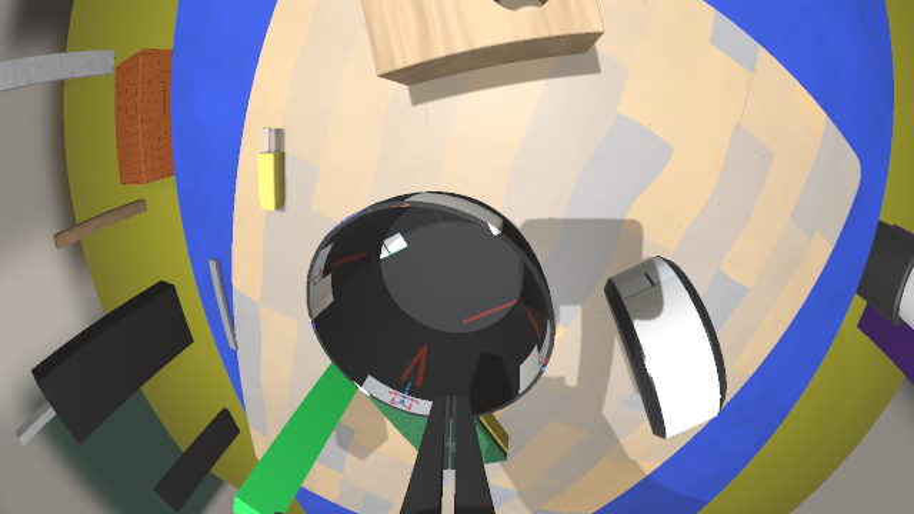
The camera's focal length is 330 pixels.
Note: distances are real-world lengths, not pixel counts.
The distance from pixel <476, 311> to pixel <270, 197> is 142 mm.
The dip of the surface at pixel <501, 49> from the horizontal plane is 89 deg.
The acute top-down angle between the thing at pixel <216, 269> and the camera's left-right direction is 83 deg.
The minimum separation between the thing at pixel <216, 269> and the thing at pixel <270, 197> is 90 mm.
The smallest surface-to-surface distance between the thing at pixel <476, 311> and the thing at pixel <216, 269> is 150 mm.
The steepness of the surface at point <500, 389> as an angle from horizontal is 86 deg.
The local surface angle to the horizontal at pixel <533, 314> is 79 deg.
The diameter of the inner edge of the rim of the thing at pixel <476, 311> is 102 mm.
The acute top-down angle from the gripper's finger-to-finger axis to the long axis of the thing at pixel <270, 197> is 85 deg.
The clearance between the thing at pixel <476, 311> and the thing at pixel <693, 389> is 26 mm.
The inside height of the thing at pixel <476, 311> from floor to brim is 59 mm.
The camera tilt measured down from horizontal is 65 deg.
